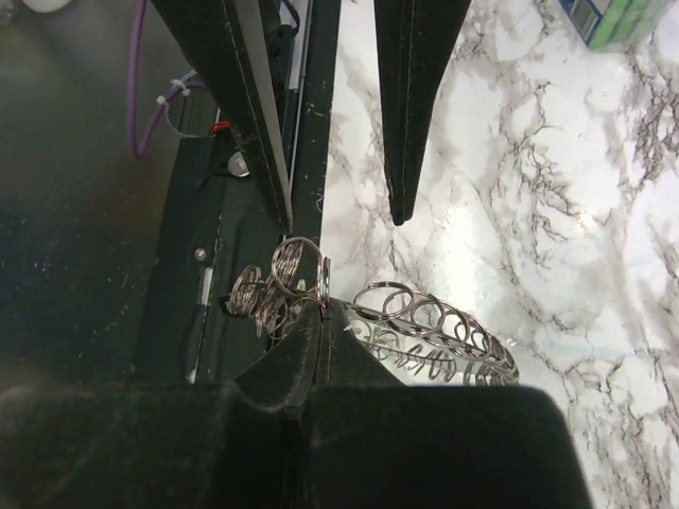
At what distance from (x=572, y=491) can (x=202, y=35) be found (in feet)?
0.309

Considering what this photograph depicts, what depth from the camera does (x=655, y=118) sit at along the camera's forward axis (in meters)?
0.387

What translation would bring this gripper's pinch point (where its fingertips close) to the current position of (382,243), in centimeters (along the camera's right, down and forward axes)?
(4.3, -3.2, 23.2)

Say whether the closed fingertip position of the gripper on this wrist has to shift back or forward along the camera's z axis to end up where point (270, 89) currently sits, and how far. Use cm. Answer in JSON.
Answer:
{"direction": "back", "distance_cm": 4.3}

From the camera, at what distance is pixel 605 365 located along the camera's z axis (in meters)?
0.321

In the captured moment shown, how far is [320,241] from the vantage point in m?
0.390

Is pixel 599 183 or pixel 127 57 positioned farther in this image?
pixel 127 57

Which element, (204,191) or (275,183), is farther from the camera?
(204,191)

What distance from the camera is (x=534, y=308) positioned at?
0.343 meters

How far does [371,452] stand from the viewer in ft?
0.101

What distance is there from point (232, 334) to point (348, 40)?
0.347m

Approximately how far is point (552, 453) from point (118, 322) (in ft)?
1.391

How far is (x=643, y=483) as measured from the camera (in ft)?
0.957

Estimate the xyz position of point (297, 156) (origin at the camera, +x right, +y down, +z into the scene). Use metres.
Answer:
(-0.046, -0.103, 0.430)

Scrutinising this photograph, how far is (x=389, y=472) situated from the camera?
0.098ft

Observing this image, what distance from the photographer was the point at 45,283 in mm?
412

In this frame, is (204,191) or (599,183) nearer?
(599,183)

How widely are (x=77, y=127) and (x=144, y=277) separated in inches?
8.68

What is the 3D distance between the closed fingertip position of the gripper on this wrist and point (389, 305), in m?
0.218

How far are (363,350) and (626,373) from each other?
0.314 m

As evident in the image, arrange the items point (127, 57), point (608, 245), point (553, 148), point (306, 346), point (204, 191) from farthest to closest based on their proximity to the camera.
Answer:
1. point (127, 57)
2. point (204, 191)
3. point (553, 148)
4. point (608, 245)
5. point (306, 346)

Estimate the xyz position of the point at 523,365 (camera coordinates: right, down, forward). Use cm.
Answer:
(14.4, 8.6, 32.9)

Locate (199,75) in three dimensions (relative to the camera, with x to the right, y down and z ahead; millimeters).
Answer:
(-31, -40, 91)

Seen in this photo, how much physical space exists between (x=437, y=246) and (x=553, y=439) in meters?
0.349

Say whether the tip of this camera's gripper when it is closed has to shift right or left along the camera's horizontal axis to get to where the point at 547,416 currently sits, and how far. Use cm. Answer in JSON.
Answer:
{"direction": "right", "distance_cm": 2.2}

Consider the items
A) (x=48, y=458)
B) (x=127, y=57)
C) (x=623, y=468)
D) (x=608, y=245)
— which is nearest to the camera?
(x=48, y=458)

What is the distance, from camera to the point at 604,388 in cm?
31.5
